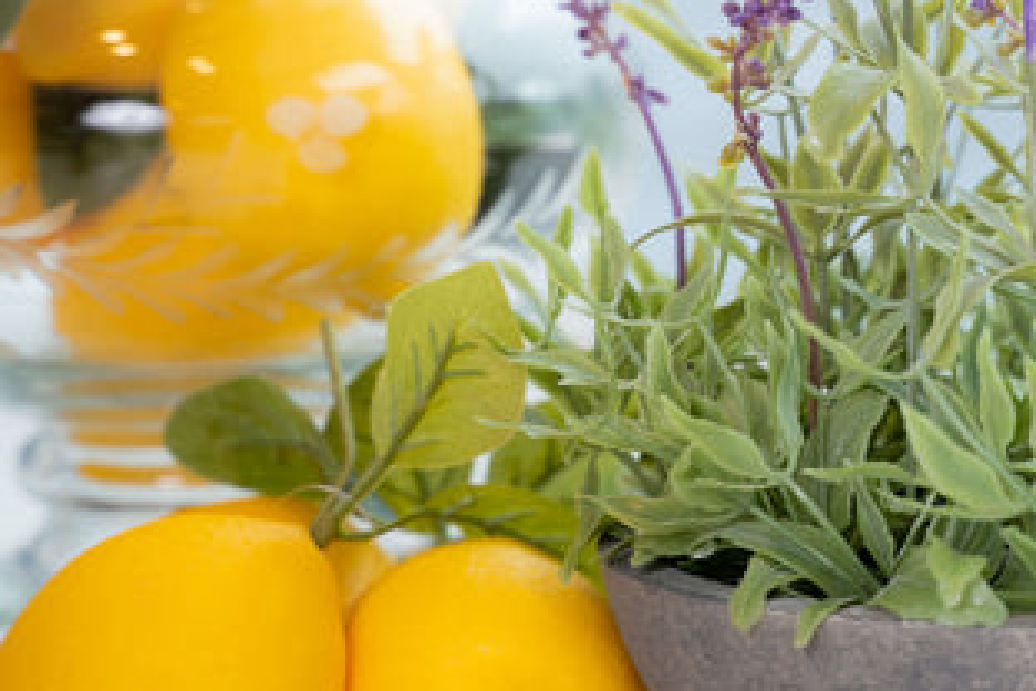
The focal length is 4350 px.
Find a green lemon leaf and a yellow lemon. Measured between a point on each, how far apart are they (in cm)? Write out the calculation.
Green lemon leaf: at (449, 373), depth ≈ 98.2 cm
Yellow lemon: at (320, 107), depth ≈ 106.2 cm
Offset in the image plane ≈ 7.3 cm
Depth offset = 106.2 - 98.2 = 8.0 cm
Total distance = sqrt(offset in the image plane^2 + depth offset^2) = sqrt(7.3^2 + 8.0^2) = 10.8 cm
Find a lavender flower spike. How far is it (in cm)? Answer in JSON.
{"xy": [599, 48], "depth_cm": 95.0}
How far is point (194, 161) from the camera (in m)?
1.059
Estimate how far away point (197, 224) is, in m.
1.064
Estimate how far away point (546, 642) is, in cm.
96.0
